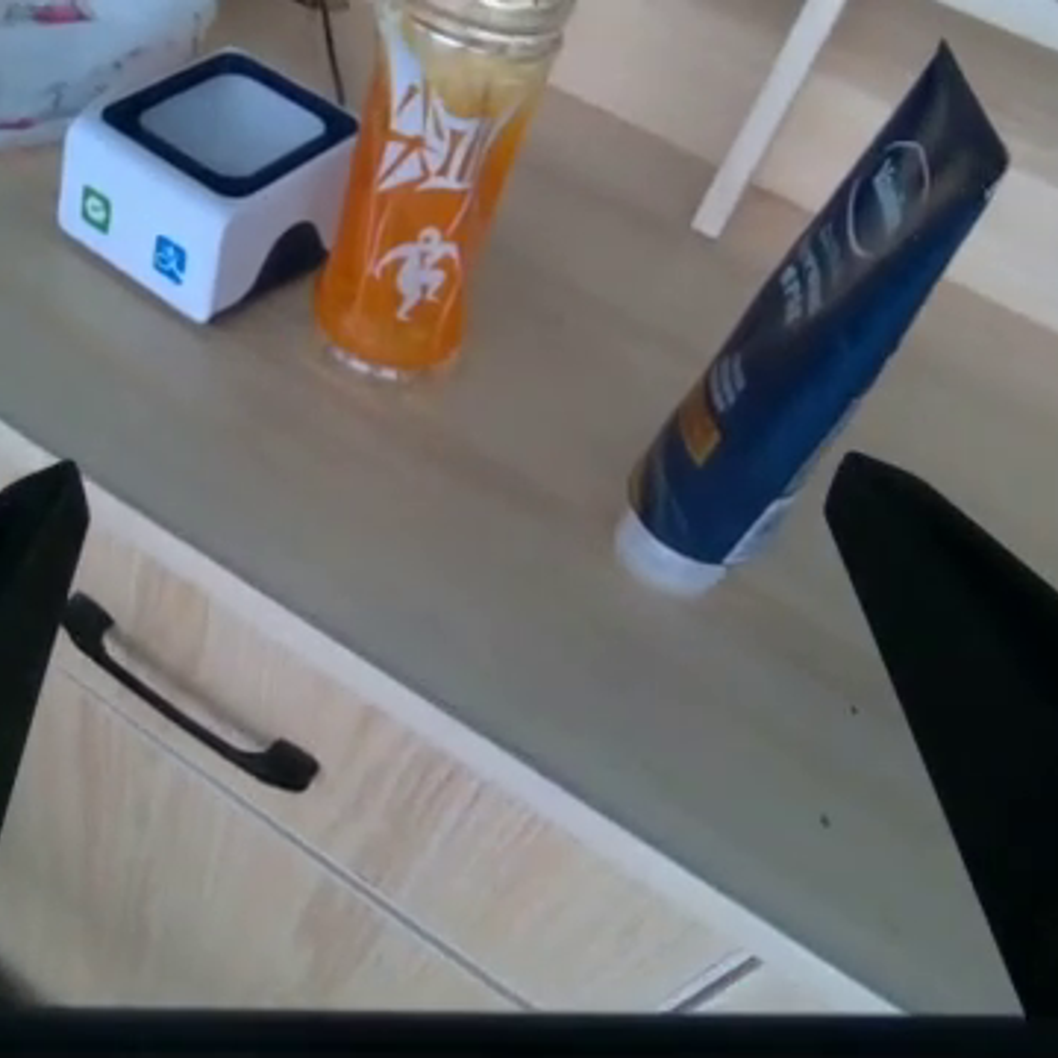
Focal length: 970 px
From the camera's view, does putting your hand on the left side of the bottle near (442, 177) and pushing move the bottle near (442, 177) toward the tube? yes
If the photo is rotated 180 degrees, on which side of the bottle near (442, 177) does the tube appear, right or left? left
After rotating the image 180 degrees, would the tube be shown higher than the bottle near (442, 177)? yes
